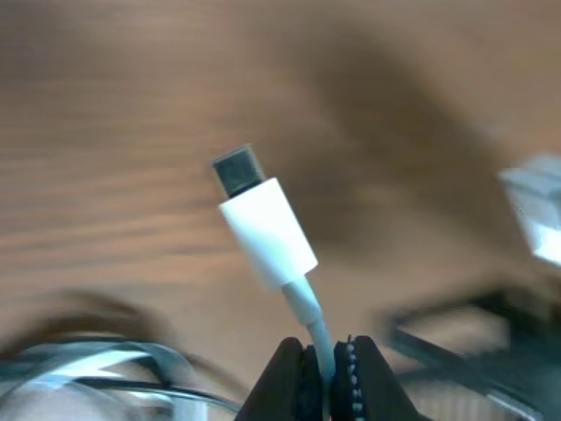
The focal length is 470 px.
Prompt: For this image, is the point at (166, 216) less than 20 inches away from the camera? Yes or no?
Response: Yes

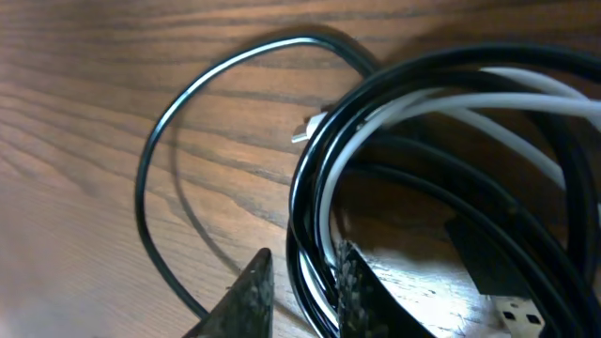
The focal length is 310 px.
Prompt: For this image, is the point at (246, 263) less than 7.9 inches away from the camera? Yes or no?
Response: Yes

